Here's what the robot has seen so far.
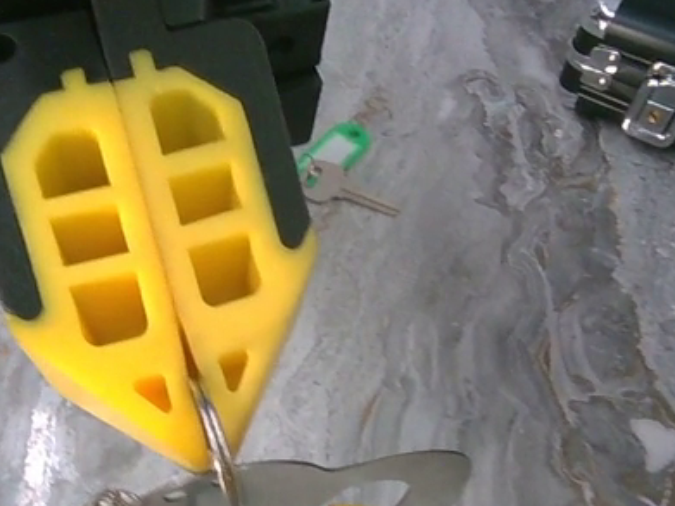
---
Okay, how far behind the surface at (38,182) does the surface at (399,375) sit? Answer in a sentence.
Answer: The surface at (399,375) is more remote from the camera than the surface at (38,182) by 0.187 m.
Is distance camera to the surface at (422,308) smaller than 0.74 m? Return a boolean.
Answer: true
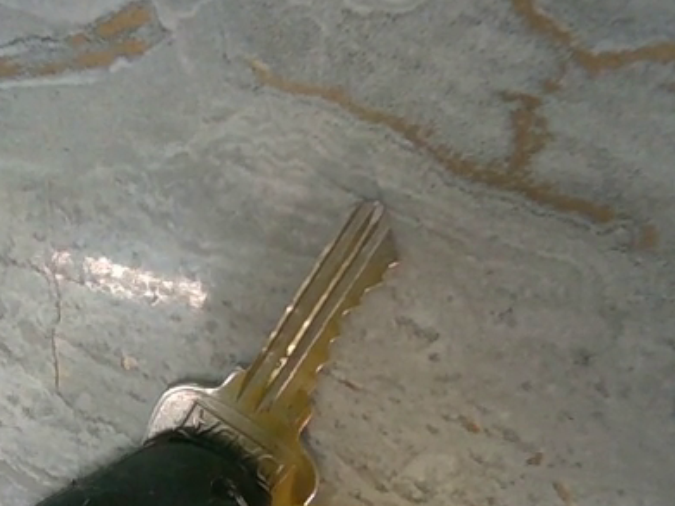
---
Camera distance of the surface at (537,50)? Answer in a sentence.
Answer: The range from the camera to the surface at (537,50) is 0.072 m.
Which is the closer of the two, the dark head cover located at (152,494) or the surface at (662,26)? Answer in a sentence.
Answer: Between the dark head cover located at (152,494) and the surface at (662,26), the one closer to the camera is the surface at (662,26).
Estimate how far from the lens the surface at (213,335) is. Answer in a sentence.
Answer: Measured from the camera, the surface at (213,335) is 0.088 m away.
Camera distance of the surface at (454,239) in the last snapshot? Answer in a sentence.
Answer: The picture puts the surface at (454,239) in the last snapshot at a depth of 0.080 m.
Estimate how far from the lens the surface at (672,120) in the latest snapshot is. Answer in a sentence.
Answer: The range from the camera to the surface at (672,120) in the latest snapshot is 0.073 m.
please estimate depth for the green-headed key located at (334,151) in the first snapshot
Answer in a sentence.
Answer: The green-headed key located at (334,151) in the first snapshot lies at roughly 0.363 m from the camera.
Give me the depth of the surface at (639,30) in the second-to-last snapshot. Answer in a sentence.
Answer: The distance between the lens and the surface at (639,30) in the second-to-last snapshot is 0.333 m.
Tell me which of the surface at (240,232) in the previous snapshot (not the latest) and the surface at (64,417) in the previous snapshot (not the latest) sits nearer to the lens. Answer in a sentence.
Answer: Looking at the surface at (240,232) in the previous snapshot (not the latest) and the surface at (64,417) in the previous snapshot (not the latest), what sits nearer the lens is the surface at (240,232) in the previous snapshot (not the latest).
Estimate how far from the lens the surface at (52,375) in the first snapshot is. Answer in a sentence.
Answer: The surface at (52,375) in the first snapshot appears at a camera distance of 0.101 m.
